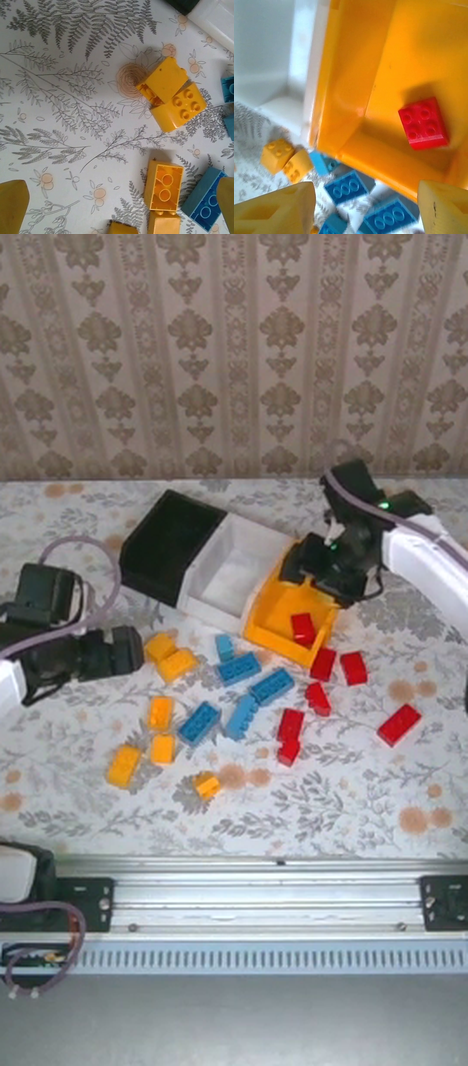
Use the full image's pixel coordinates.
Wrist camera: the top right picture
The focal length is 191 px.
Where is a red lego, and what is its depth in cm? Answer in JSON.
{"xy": [423, 123], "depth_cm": 16.5}
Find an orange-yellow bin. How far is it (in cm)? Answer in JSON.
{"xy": [460, 58], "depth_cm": 15.6}
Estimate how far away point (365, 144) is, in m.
0.200
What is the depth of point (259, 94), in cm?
22.8
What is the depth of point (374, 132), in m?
0.212
